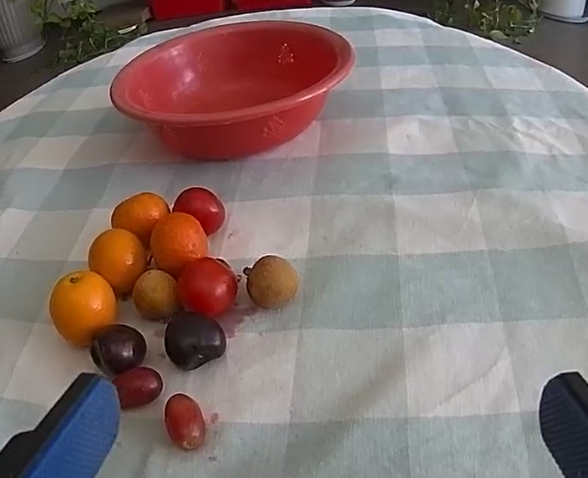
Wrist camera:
- distance from camera to the empty red bowl at (232,88): 0.469 m
- distance from camera to the spot at (22,401): 0.241 m
- distance from camera to the round table at (494,236): 0.298 m
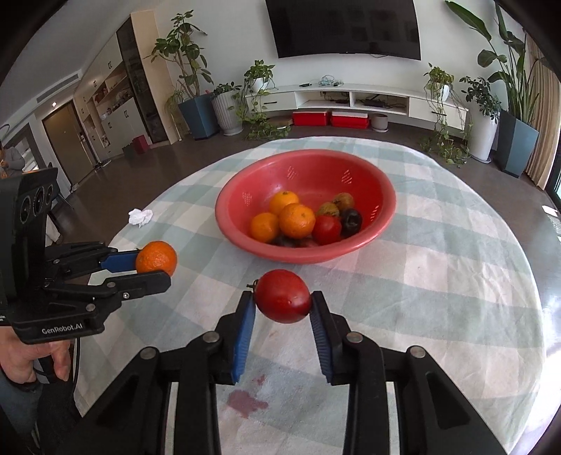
- distance from camera to the tomato at (282,296): 0.109 m
- distance from camera to the spot at (109,286): 0.111 m
- distance from camera to the spot at (389,284): 0.189 m
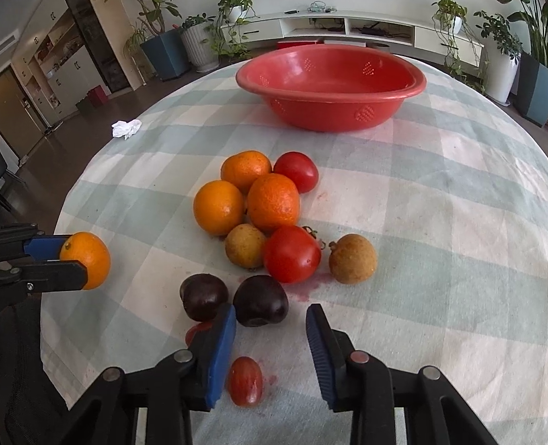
- distance from camera to the red perforated basin at (329,85): 0.286 m
- distance from camera to the round table at (469,230): 0.140 m
- distance from camera to the crumpled white tissue at (126,127): 0.307 m
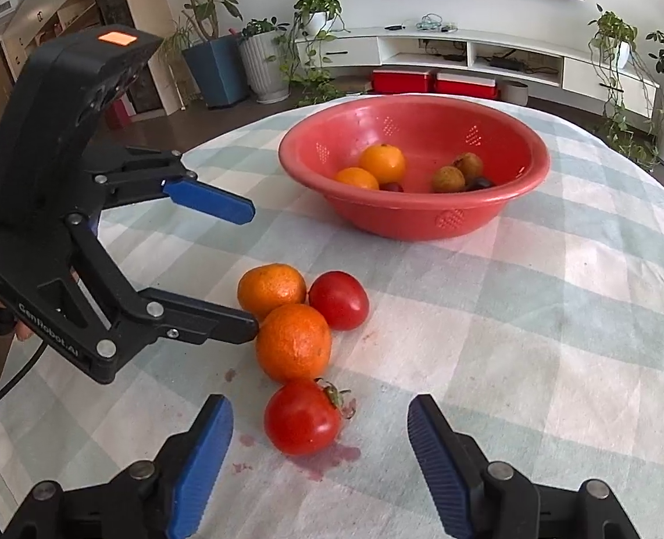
- distance from camera to the round table at (607,372): 0.144 m
- distance from camera to the red colander bowl at (409,223): 0.210 m
- distance from camera to the spot at (286,455): 0.145 m
